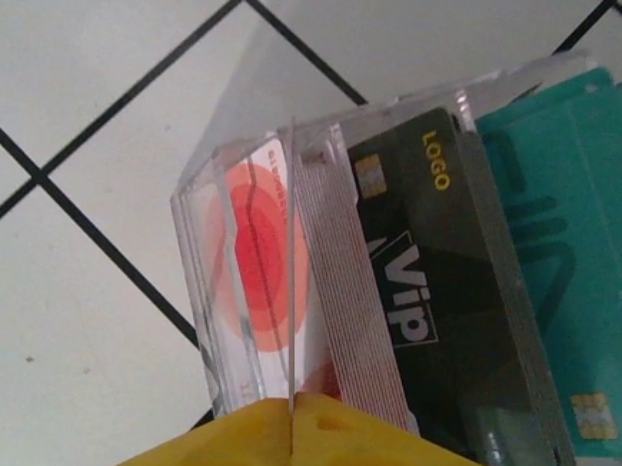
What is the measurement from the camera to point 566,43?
217 millimetres

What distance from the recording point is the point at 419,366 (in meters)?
0.14

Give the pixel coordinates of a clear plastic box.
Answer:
(202, 245)

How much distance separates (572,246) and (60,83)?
0.563 feet

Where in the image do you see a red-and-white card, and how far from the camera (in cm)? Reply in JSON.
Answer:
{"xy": [246, 256], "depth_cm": 14.6}

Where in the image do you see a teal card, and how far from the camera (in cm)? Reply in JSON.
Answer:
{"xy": [605, 242], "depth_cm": 13.2}

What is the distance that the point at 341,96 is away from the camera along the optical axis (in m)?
0.20

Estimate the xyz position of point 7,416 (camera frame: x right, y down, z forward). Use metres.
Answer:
(-0.098, 0.060, 0.177)

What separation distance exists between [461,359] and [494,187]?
0.138 feet

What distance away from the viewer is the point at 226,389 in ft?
0.57

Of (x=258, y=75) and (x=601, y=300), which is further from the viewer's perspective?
(x=258, y=75)

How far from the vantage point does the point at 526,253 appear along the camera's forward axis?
0.469 feet

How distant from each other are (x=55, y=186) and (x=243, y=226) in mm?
84

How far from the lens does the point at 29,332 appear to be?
18.2 cm

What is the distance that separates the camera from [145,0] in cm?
20.3

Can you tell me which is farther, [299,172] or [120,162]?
[120,162]

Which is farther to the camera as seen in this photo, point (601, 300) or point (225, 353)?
point (225, 353)

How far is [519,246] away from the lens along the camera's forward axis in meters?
0.14

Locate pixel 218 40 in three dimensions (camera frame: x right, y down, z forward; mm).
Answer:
(-34, -71, 203)

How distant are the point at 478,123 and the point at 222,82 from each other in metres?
0.10

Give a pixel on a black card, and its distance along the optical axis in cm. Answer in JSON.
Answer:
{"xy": [433, 286], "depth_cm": 14.1}
